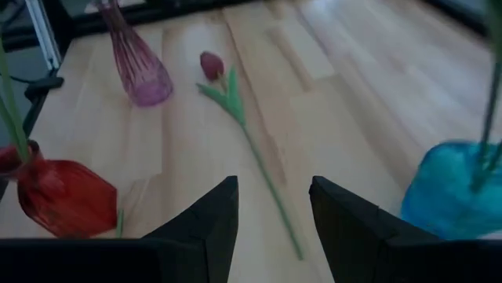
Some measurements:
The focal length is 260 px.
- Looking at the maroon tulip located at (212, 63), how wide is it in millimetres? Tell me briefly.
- About 33 mm, judging by the image.
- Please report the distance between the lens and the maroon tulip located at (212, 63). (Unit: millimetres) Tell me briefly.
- 391 mm or so.
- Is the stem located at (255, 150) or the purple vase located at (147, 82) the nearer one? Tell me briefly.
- That would be the stem.
